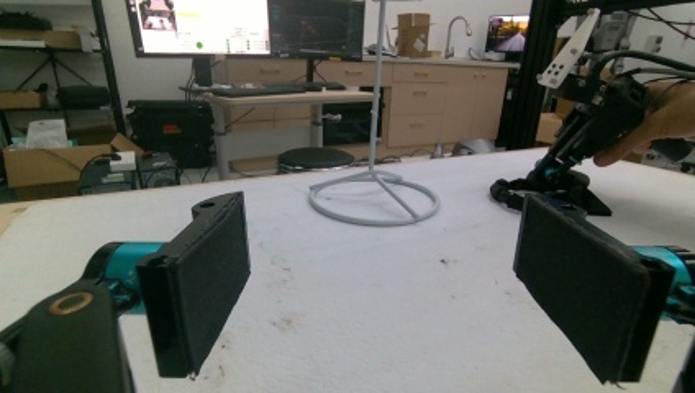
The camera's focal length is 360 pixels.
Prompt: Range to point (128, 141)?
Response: 242.9cm.

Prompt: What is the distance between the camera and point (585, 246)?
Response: 7.4cm.

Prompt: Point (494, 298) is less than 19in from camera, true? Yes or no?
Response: Yes.

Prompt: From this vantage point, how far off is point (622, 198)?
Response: 41.3cm.

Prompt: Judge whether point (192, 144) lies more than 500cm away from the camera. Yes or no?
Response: No.

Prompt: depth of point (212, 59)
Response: 166.6cm.

